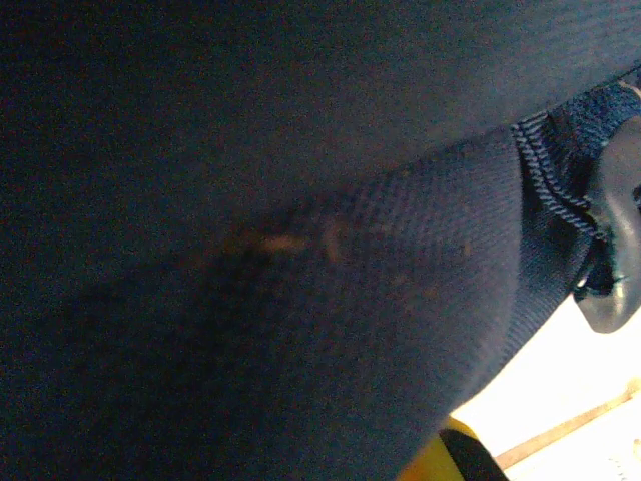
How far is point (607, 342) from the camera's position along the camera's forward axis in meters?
0.192

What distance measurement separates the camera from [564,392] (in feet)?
0.595

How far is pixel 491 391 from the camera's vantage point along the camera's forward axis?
176 mm

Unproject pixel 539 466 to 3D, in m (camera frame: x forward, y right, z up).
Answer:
(0.167, 0.097, -0.096)

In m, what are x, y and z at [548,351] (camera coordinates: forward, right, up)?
(0.186, 0.112, -0.051)

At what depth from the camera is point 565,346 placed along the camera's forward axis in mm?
188

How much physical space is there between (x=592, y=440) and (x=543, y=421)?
23 mm

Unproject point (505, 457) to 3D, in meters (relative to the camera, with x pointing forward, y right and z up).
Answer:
(0.168, 0.083, -0.092)

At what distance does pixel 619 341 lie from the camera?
19.4cm

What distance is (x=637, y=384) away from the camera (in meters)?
0.188

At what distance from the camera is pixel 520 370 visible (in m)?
0.181

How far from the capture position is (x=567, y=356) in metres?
0.187

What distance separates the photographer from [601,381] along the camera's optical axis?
186mm

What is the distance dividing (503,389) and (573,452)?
1.54 inches
